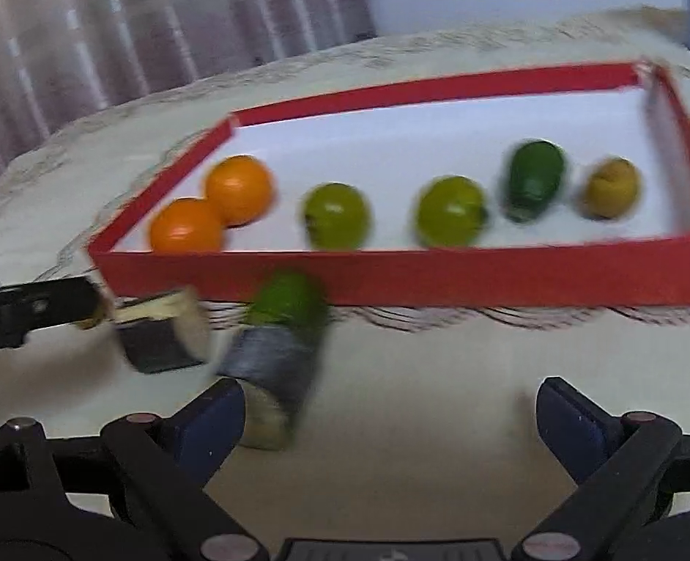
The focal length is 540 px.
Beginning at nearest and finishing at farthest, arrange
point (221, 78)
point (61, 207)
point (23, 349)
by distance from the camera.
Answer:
point (23, 349), point (61, 207), point (221, 78)

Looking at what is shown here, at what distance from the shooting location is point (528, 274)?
0.19m

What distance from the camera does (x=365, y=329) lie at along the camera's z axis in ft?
0.74

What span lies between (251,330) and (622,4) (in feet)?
3.48

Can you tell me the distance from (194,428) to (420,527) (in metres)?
0.08

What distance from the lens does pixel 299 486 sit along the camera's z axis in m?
0.17

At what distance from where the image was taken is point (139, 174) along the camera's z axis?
0.47 m

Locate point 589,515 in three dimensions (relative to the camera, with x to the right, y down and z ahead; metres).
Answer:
(0.031, 0.031, 0.061)

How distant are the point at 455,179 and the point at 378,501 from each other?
0.14 metres

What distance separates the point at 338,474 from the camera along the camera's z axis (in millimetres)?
172

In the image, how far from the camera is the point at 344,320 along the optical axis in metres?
0.23

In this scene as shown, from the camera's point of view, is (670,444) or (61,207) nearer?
(670,444)

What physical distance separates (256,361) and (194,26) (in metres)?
1.01

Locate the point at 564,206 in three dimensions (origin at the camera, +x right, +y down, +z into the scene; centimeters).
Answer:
(10.6, -3.6, 25.0)

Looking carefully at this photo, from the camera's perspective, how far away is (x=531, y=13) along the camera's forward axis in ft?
3.36

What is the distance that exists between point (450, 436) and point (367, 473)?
30mm

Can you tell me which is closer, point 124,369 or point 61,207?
point 124,369

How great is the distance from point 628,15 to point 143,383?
1.949 feet

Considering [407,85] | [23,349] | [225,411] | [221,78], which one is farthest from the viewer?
[221,78]

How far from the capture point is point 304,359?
0.19m

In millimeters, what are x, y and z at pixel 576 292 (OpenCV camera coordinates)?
(86, 5, 191)

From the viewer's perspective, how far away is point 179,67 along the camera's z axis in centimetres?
101.6

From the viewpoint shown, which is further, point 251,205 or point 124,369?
point 251,205
